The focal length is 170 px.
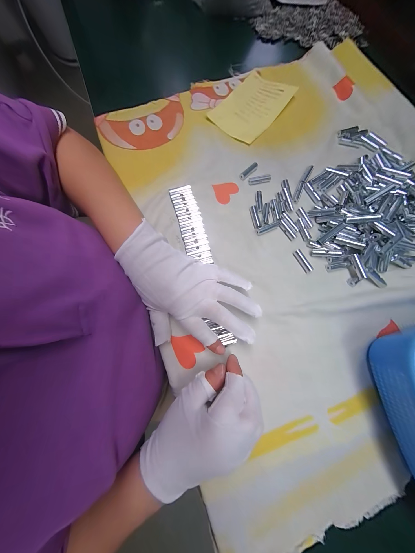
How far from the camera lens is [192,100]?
0.331 m

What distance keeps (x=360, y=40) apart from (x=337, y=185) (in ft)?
1.271

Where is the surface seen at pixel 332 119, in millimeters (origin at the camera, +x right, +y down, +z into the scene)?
(228, -286, 318)

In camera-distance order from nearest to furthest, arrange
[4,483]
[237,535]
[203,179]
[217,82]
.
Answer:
[4,483]
[237,535]
[203,179]
[217,82]

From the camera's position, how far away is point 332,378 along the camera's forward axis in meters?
0.212

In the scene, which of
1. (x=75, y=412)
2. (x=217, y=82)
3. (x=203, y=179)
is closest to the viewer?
(x=75, y=412)

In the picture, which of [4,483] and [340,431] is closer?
[4,483]

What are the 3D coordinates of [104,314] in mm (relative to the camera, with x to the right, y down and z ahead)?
(-109, 40, 184)

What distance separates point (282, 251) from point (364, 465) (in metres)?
0.263

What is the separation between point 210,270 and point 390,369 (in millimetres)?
221

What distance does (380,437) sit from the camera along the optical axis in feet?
0.653

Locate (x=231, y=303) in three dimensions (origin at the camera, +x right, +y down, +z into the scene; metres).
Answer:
(0.028, 0.032, 0.203)

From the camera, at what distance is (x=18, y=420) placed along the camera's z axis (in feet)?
0.416

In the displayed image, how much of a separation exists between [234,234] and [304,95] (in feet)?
1.023

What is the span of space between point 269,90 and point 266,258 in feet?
1.101

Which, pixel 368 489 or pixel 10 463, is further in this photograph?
pixel 368 489

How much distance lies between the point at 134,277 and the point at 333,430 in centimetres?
28.8

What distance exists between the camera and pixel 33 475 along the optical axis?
4.91 inches

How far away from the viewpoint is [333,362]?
217 mm

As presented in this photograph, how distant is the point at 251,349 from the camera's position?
22.6cm

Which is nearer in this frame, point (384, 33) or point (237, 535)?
point (237, 535)

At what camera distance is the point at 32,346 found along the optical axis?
0.434 ft

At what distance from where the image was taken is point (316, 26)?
370 millimetres
